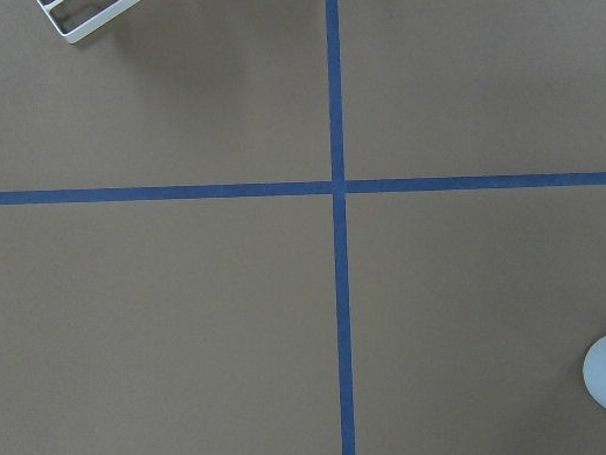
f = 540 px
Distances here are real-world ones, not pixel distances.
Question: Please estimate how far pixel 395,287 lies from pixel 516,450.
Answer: 6.0 in

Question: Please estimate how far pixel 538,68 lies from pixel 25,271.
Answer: 16.8 in

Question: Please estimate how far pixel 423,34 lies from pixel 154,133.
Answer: 8.8 in

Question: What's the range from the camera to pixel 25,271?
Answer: 16.2 in

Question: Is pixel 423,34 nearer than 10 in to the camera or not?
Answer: no

